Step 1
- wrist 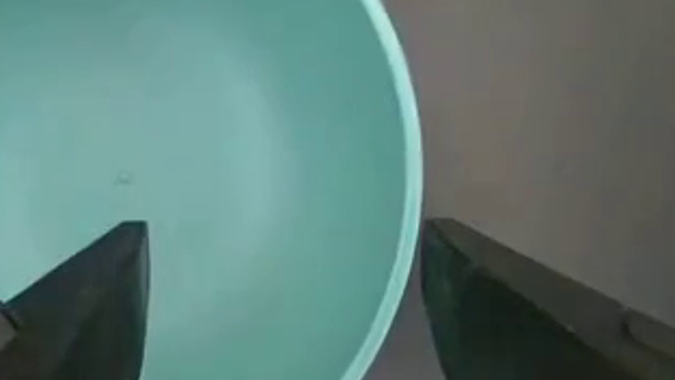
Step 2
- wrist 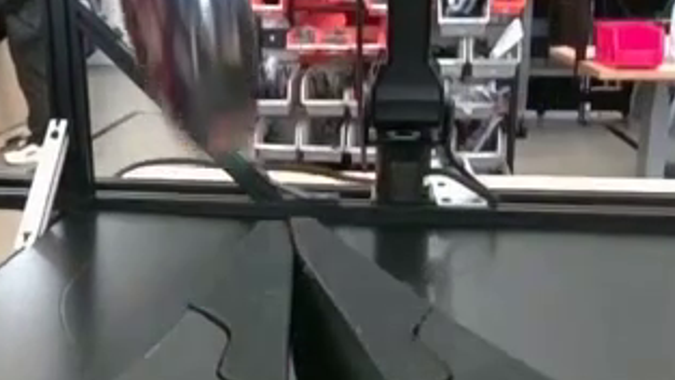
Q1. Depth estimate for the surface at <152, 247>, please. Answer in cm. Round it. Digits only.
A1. 65

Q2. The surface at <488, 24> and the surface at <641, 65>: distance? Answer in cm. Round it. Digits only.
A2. 47

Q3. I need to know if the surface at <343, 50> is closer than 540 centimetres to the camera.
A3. Yes

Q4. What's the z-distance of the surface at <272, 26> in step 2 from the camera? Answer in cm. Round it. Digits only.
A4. 238

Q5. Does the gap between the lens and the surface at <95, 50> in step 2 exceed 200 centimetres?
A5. No

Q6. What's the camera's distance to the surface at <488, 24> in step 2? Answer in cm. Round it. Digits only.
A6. 222

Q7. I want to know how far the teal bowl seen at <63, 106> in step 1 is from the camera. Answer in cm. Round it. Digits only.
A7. 20

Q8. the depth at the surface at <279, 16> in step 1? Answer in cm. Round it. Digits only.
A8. 17

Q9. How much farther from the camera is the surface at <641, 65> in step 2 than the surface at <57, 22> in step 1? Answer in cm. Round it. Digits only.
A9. 208

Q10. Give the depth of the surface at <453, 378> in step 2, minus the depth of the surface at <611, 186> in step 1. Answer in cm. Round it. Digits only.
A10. -15

